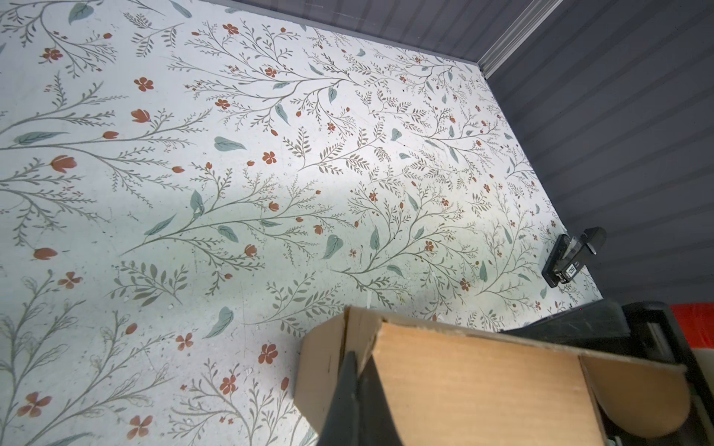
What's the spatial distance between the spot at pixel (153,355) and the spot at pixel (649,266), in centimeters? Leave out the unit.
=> 82.1
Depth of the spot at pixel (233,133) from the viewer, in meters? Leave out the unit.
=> 0.289
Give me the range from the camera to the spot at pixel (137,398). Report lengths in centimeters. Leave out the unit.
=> 18.2
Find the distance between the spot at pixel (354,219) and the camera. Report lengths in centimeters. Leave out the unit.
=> 32.0
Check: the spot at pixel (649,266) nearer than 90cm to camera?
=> yes
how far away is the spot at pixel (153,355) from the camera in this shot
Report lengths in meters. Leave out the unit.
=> 0.194
